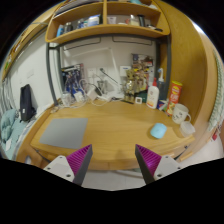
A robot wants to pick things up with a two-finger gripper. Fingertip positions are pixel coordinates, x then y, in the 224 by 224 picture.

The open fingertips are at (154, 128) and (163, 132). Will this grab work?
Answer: No

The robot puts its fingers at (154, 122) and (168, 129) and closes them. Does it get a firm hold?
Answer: No

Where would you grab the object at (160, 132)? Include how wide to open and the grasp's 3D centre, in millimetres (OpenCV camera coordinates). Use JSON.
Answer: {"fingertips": [[150, 127], [165, 135]], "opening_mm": 87, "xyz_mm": [216, 95, 365]}

